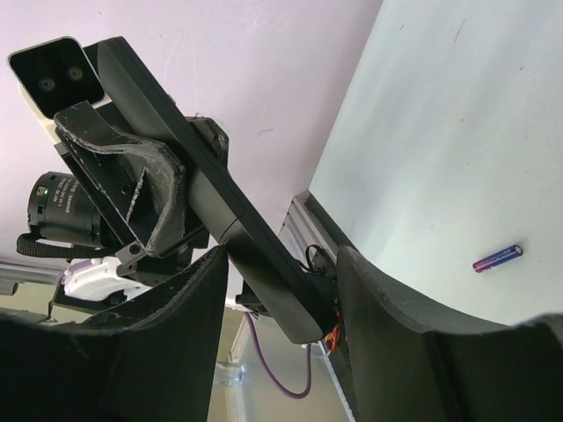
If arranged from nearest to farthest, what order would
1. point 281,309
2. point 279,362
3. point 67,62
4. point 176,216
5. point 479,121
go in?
point 281,309 → point 176,216 → point 67,62 → point 479,121 → point 279,362

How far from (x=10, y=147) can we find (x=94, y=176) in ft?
1.923

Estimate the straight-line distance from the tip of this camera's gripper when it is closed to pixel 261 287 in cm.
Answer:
1.8

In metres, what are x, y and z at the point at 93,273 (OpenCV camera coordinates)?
(-0.226, 0.072, 0.401)

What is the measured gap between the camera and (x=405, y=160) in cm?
46.4

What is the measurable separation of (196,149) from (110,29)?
593mm

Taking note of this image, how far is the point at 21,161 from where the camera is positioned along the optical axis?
24.90 inches

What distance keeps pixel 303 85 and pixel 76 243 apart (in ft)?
1.769

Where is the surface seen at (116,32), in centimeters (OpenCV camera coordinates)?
(-29.0, -31.1, 58.4)

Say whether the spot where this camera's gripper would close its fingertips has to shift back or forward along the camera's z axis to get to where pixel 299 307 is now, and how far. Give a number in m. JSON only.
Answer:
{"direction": "back", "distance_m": 0.020}

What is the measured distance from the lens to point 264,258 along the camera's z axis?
132 mm

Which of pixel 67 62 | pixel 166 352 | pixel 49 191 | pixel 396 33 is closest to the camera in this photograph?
pixel 166 352

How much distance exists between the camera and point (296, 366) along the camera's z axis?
0.616 metres

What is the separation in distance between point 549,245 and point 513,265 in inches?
1.33

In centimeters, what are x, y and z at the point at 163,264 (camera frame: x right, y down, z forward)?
(-11.5, 4.8, 32.3)

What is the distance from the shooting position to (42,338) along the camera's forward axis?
0.129 ft

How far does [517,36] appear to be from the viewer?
341 millimetres

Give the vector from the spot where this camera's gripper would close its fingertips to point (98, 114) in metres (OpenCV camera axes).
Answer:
(-0.106, -0.073, 0.046)

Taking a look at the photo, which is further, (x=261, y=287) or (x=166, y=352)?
(x=261, y=287)

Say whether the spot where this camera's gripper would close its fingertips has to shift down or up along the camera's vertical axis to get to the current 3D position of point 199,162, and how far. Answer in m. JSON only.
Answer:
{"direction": "up", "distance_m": 0.037}

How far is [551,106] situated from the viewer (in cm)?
29.6

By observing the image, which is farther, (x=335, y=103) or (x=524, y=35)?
(x=335, y=103)

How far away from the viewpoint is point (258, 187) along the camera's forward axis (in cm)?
77.0

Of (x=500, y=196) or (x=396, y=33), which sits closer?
(x=500, y=196)

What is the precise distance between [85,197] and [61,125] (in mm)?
90

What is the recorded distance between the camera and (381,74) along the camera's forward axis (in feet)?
1.864

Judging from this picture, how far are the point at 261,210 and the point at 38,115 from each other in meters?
0.585
